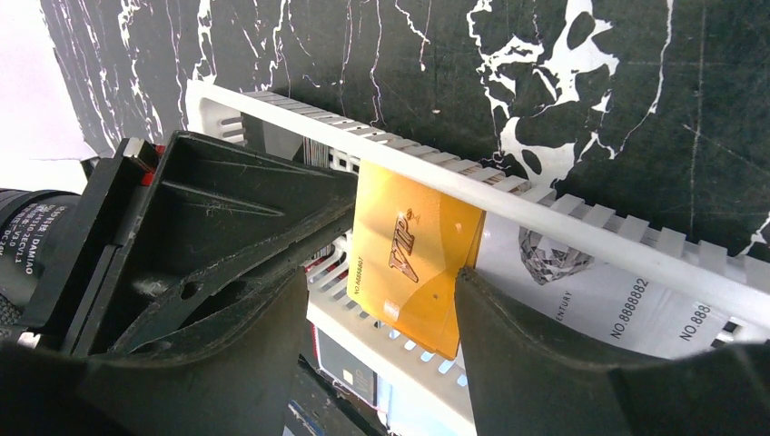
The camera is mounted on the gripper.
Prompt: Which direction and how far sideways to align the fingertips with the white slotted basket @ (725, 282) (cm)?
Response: 7.1 cm to the right

